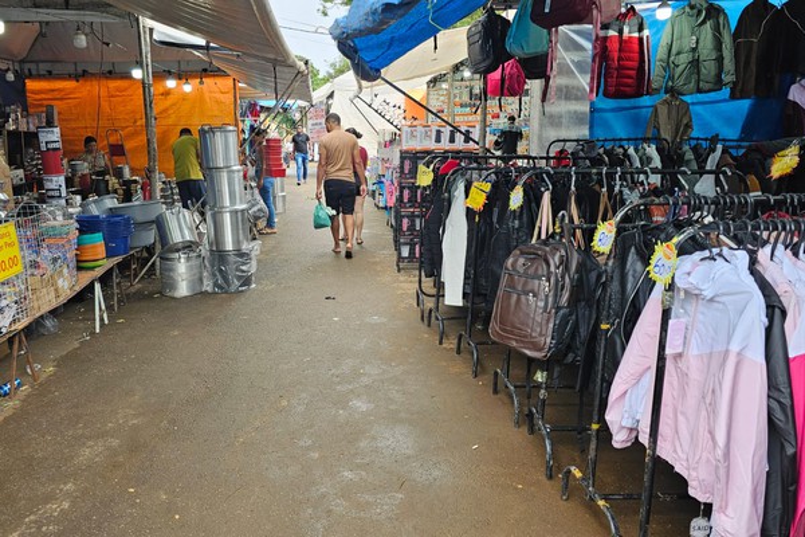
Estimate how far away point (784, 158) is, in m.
3.25
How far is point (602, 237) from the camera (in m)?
2.76
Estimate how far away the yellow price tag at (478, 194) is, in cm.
435.5
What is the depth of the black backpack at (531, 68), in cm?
600.8
